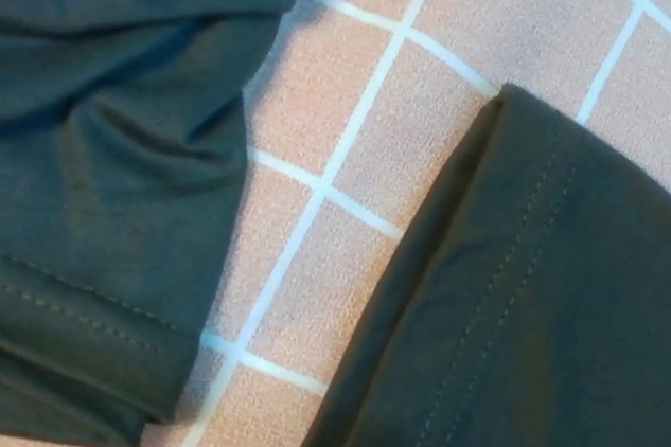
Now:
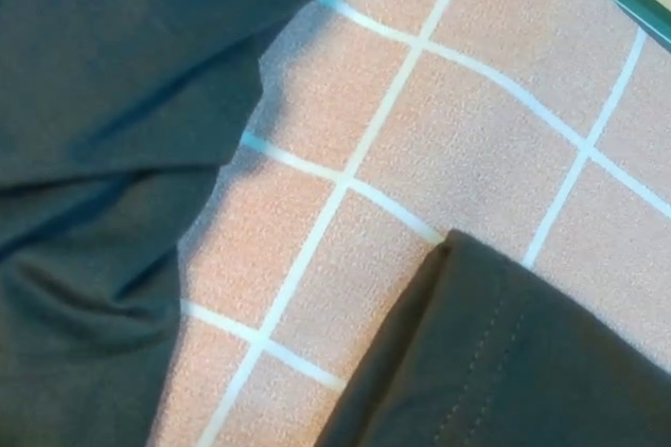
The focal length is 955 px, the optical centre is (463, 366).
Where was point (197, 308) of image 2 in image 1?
[263, 155]
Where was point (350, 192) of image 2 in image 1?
[407, 42]
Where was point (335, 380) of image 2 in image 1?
[393, 229]
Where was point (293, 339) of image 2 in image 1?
[353, 187]
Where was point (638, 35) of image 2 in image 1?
out of view
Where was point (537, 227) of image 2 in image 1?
[591, 82]
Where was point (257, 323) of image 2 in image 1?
[319, 170]
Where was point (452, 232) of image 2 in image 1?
[506, 86]
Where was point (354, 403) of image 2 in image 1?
[411, 251]
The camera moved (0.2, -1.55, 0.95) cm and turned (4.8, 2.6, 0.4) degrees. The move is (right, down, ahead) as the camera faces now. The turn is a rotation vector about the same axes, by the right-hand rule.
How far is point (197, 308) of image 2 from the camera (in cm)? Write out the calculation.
Same point in image 1: (263, 155)
Lens distortion: small
Without the rotation = (263, 155) rotated by (-4.8, -2.6, -0.4) degrees = (219, 237)
Disparity in y = 237 - 308 = -71 px
Pixels from centre = 237 - 366 = -129 px
Depth = (focal length × move down - pixels from centre × move ahead) / disparity = (955 × (-1.55) - (-129) × 0.95) / (-71) = (-1480.25 - (-122.55)) / (-71) = -1357.7 / (-71) = 19.1 cm
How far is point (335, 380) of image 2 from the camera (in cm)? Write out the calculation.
Same point in image 1: (393, 229)
Lens distortion: small
Without the rotation = (393, 229) rotated by (-4.8, -2.6, -0.4) degrees = (349, 310)
Disparity in y = 310 - 380 = -70 px
Pixels from centre = 310 - 366 = -56 px
Depth = (focal length × move down - pixels from centre × move ahead) / disparity = (955 × (-1.55) - (-56) × 0.95) / (-70) = (-1480.25 - (-53.2)) / (-70) = -1427.05 / (-70) = 20.4 cm
